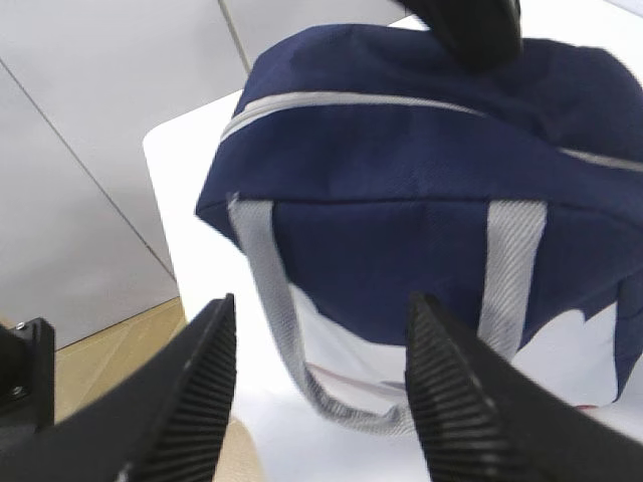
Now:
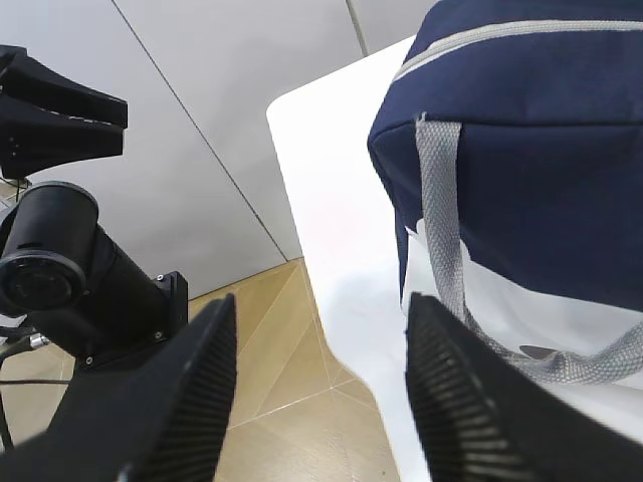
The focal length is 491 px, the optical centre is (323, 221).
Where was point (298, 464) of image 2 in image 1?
out of view
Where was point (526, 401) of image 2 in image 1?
on the gripper
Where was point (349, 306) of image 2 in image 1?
hidden
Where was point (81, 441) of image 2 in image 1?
on the gripper
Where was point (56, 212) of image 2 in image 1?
out of view
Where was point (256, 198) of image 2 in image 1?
[146, 230]
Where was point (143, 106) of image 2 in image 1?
[10, 137]
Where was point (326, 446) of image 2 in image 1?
out of view
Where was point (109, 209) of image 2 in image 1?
out of view
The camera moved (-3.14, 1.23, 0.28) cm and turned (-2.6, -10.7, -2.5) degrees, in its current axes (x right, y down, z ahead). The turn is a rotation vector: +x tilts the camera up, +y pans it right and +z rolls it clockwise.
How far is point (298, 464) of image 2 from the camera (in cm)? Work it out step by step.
Same point in image 1: out of view, so can't triangulate
Depth by eye ≈ 116.1 cm
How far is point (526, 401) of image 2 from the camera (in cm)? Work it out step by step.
Same point in image 1: it moves with the camera, so can't triangulate
Depth by eye ≈ 7.5 cm
